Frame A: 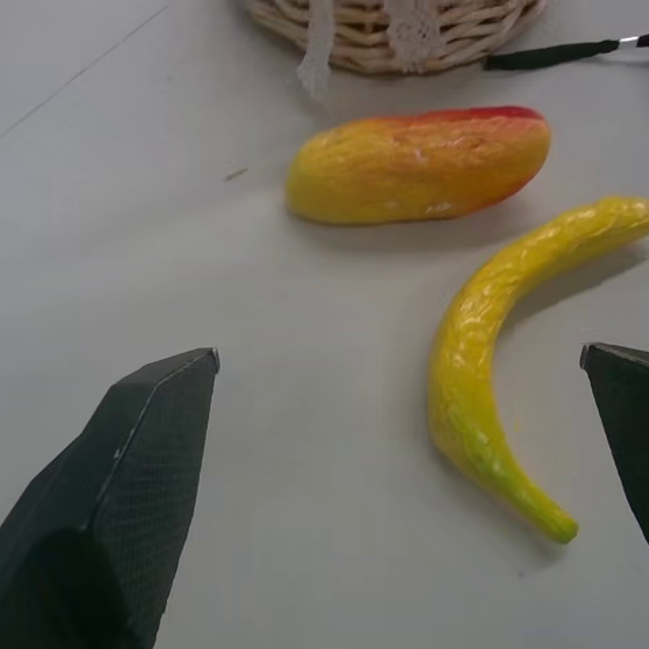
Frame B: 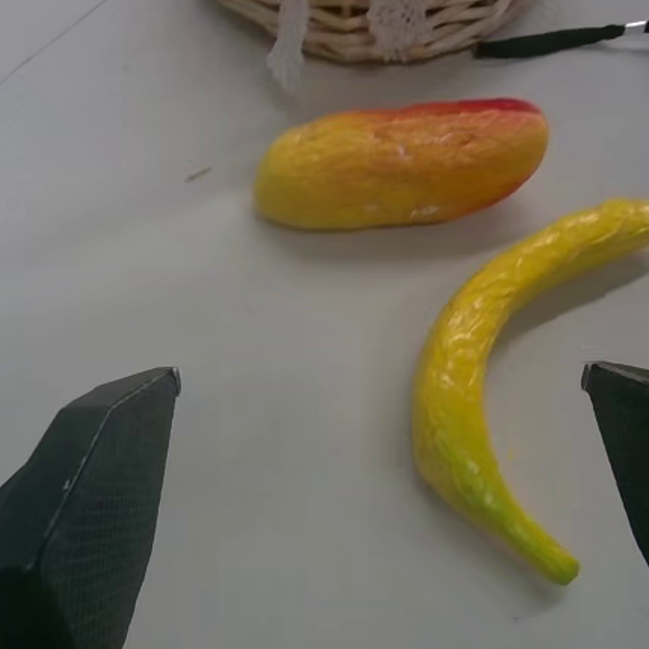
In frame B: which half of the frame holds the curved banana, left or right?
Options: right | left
right
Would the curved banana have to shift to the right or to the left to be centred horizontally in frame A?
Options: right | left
left
